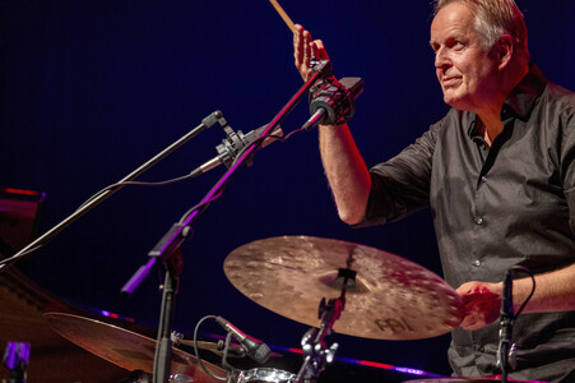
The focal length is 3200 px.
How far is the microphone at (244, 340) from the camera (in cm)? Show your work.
Edge pixels: (215, 320), (269, 357)
Physical size across the line of sight ≈ 13.0 cm
Size in pixels = √((269 − 215)² + (357 − 320)²) = 65 px
Depth = focal length × physical size ÷ size in pixels = 3200 × 13.0 ÷ 65 = 640.0 cm
